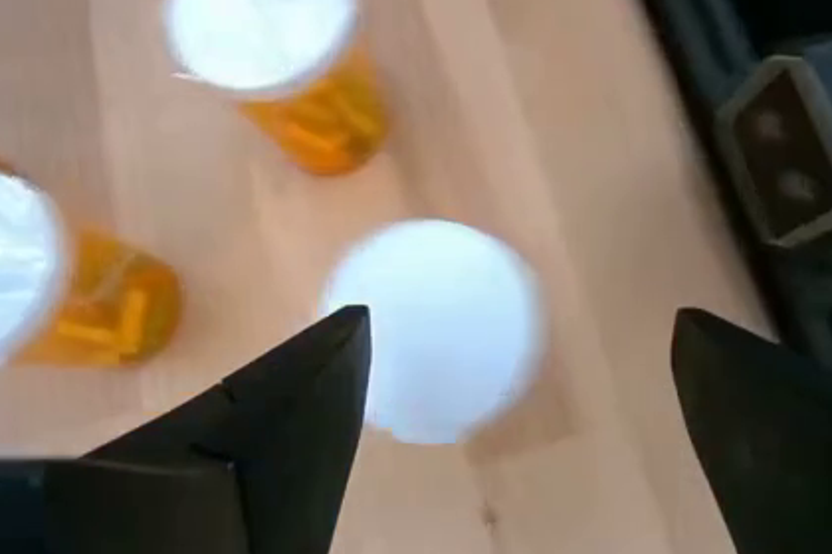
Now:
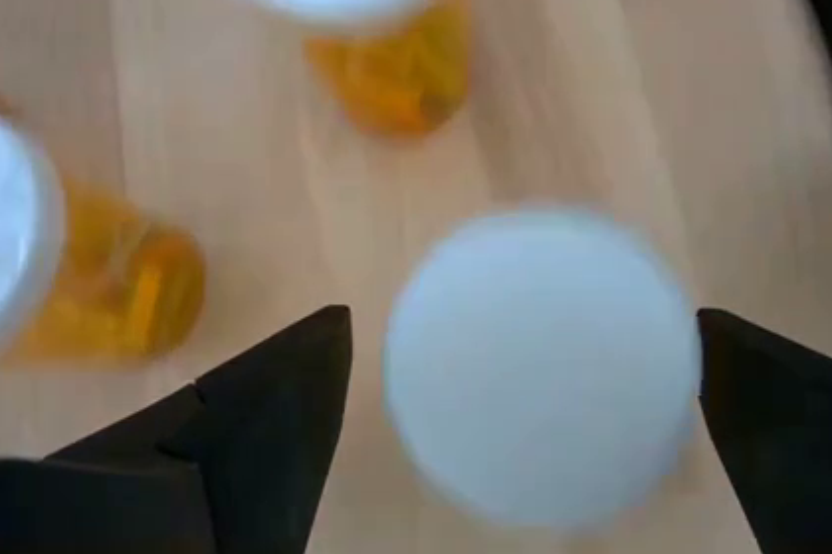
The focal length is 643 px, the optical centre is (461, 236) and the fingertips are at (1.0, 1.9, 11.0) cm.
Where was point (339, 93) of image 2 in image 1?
[280, 142]
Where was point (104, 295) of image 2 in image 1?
[98, 313]
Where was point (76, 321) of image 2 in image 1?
[78, 334]
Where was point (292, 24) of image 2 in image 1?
[231, 98]
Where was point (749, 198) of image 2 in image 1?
[614, 202]
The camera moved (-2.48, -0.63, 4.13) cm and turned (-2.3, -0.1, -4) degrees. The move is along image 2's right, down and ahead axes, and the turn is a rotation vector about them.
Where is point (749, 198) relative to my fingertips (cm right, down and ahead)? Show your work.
Match in image 1: (614, 202)
Lens distortion: small
Corrected for the turn = (614, 202) rotated by (2.3, 0.1, 4) degrees = (618, 187)
Shift in x = 618 - 749 = -131 px
Pixels from centre = 618 - 461 = 157 px
Depth = (focal length × move right - pixels from centre × move ahead) / shift = (643 × (-2.48) - 157 × 4.13) / (-131) = (-1594.64 - 648.41) / (-131) = -2243.05 / (-131) = 17.1 cm
Right of the camera = (x - centre x) × depth / focal length = (749 - 461) × 17.1 / 643 = 7.7 cm
Down from the camera = (y - centre y) × depth / focal length = (198 - 236) × 17.1 / 643 = -1.0 cm
Offset = (right, down, depth) - fingertips = (7.7, -1.0, 17.1) - (1.0, 1.9, 11.0) = (6.7, -2.9, 6.1) cm
Is that point where the fingertips would close? no
